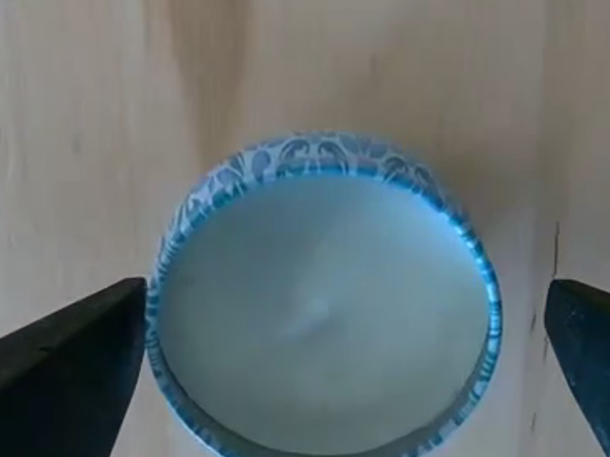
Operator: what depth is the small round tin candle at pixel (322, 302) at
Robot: 9.6 centimeters.
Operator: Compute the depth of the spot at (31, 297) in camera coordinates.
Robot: 12.5 centimeters.
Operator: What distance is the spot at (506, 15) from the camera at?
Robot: 11.1 centimeters.
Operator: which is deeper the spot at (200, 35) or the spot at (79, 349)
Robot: The spot at (200, 35).
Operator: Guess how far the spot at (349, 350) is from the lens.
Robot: 9.8 centimeters.
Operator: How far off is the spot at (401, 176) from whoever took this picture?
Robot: 8.6 centimeters.
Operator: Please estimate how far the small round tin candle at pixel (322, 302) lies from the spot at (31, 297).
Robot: 7.3 centimeters.
